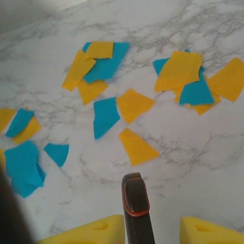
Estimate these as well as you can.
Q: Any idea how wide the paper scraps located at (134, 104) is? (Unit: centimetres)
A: 4.4cm
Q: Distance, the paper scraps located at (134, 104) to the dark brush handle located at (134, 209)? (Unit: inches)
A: 8.8in
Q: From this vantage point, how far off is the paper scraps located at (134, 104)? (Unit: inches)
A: 13.9in
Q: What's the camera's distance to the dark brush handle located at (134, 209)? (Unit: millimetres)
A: 152mm
